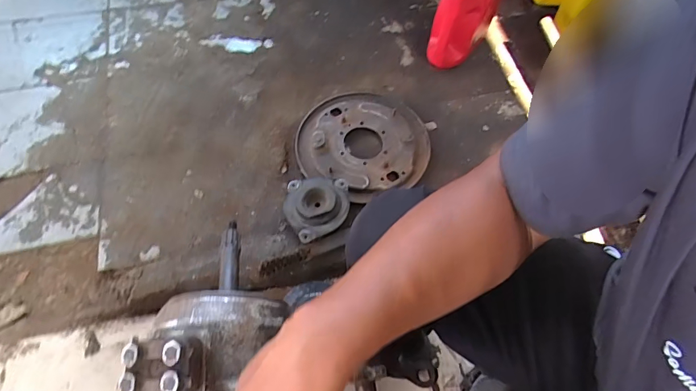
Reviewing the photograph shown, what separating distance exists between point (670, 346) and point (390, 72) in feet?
2.973

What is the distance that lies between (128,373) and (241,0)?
3.448ft

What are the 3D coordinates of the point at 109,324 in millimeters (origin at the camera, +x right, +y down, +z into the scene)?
(-443, 239, 755)

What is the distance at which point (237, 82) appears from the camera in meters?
1.001

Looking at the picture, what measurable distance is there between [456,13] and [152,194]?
78.1 centimetres

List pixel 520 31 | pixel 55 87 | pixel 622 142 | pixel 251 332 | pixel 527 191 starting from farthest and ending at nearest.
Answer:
pixel 520 31 → pixel 55 87 → pixel 251 332 → pixel 527 191 → pixel 622 142

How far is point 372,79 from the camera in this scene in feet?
3.367

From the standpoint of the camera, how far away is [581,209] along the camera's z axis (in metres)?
0.295

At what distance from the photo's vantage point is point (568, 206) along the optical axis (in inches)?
11.69

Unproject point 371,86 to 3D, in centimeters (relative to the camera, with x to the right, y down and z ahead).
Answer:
(5.9, -27.3, 102.0)

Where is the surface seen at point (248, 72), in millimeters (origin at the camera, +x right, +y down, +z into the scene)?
(-250, -308, 1016)

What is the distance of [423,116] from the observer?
0.976 m

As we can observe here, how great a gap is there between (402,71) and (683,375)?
3.044 feet

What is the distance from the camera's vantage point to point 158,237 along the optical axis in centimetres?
82.3

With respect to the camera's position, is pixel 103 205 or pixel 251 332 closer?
pixel 251 332

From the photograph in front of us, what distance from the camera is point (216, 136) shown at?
93.6 centimetres

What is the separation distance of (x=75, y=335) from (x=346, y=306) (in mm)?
709

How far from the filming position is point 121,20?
3.547ft

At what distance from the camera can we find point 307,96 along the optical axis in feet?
3.284

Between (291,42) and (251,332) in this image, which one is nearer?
(251,332)

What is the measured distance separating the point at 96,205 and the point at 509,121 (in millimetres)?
944

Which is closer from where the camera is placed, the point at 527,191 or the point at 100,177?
the point at 527,191

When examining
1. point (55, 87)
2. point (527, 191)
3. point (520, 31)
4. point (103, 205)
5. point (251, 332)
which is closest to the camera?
point (527, 191)
